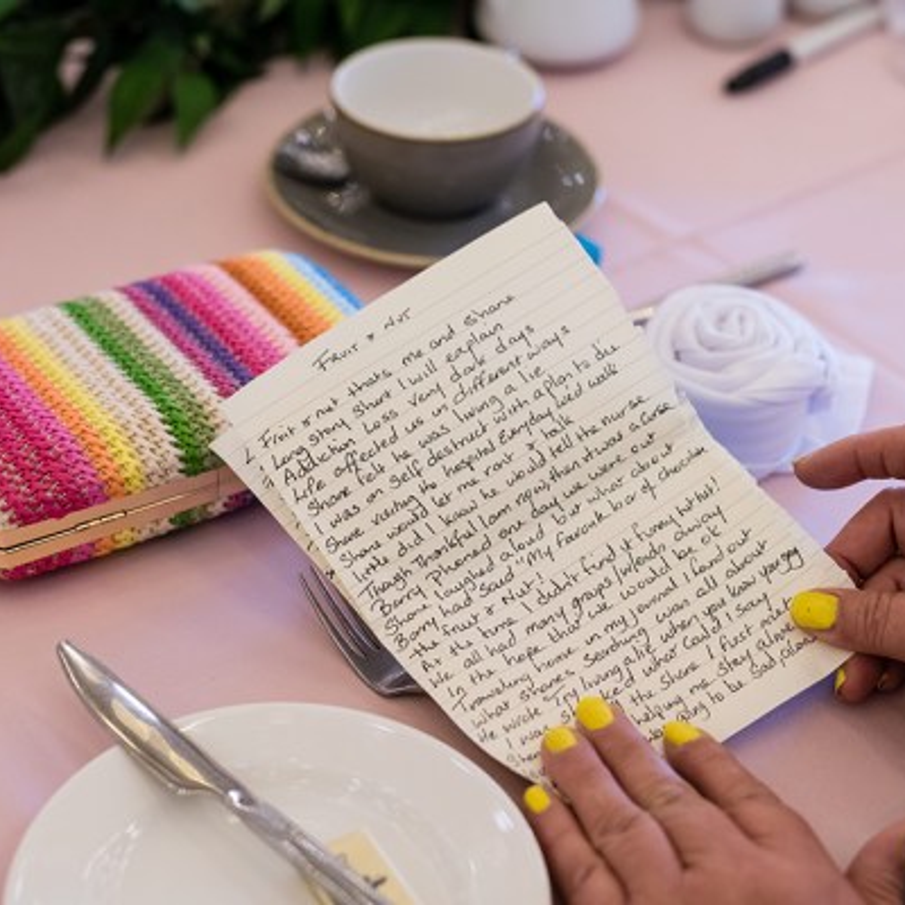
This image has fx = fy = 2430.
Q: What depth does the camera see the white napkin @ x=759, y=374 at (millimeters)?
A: Close to 893 mm.
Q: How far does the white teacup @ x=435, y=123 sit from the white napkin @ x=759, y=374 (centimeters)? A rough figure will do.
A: It's about 25 cm.
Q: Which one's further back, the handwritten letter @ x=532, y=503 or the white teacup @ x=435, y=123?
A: That's the white teacup.
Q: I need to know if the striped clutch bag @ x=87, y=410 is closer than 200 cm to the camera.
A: Yes
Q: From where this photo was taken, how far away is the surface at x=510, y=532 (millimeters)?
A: Somewhere near 830 mm.
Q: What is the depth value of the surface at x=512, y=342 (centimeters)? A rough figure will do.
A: It's about 83 cm away.
